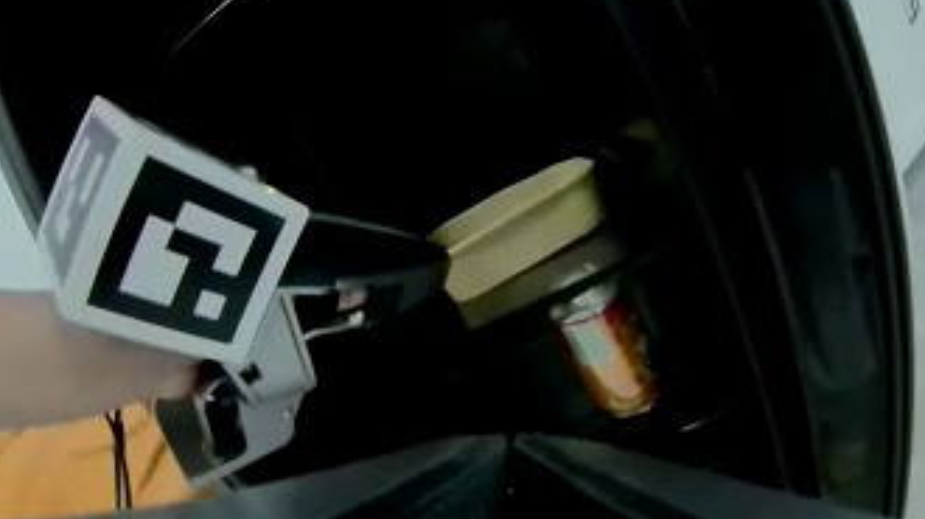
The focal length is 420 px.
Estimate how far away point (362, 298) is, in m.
0.209
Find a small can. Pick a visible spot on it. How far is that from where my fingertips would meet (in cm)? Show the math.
Where the fingertips would meet: pixel (479, 426), depth: about 10.7 cm
Small can: pixel (595, 321), depth: about 29.3 cm
Forward = object depth - fingertip depth = 29.3 - 10.7 = 18.6 cm
Right of the fingertips: about 7.1 cm
Down from the fingertips: about 1.4 cm
Total distance = sqrt(forward^2 + right^2 + down^2) = sqrt(18.6^2 + 7.1^2 + 1.4^2) = 20.0 cm
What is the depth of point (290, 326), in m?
0.164
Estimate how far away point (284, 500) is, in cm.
6.2
